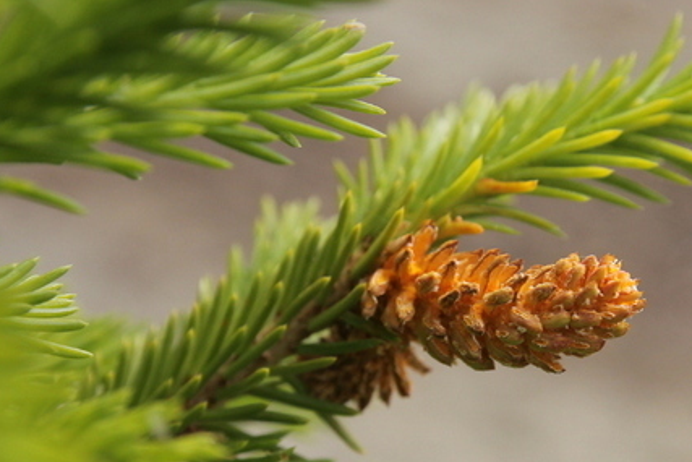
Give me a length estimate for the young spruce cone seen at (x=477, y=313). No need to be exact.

about 3 cm

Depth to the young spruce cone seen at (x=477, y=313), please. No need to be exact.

about 16 cm

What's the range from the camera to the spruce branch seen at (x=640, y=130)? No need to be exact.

about 18 cm

